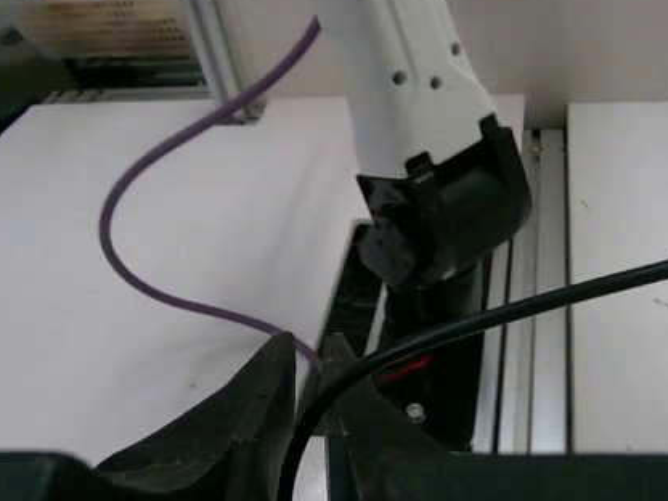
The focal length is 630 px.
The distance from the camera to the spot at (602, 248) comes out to 468mm.
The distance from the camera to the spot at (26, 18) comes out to 840mm.
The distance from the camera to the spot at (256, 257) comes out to 519mm.
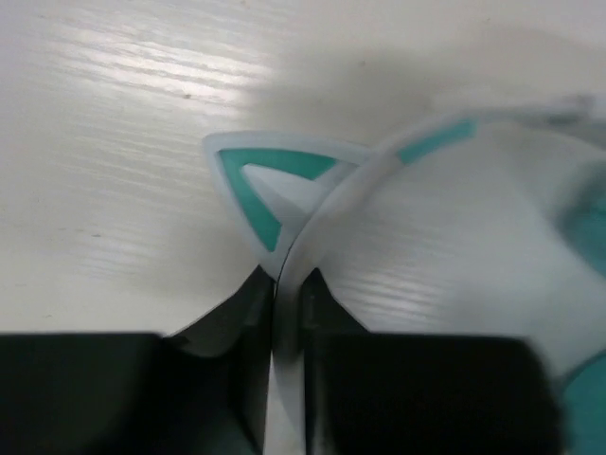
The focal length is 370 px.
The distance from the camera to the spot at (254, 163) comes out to 115mm.
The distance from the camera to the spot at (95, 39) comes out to 120mm.
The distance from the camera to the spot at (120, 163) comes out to 133mm.
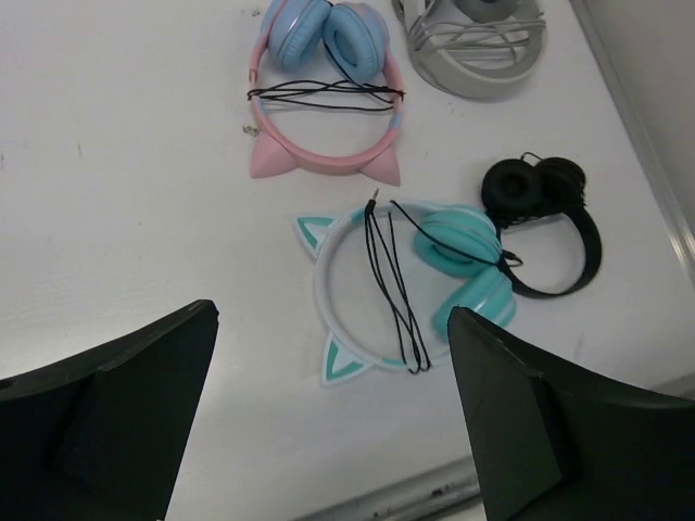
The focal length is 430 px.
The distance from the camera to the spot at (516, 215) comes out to 492mm.
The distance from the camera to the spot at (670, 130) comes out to 666mm.
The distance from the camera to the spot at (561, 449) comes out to 72mm.
